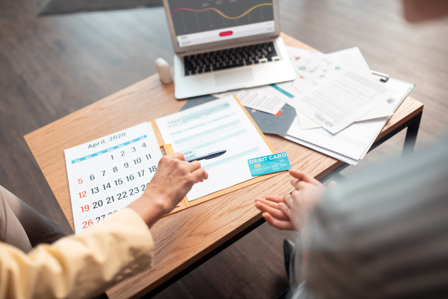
> Given the debit card at <269, 164> and the laptop keyboard at <230, 58>, return the one closer to the camera.
The debit card.
> What's the real length of the laptop keyboard at <230, 58>, longest dimension?
10.0 inches.
> What is the maximum extent of the debit card at <269, 164>?
3.3 inches.
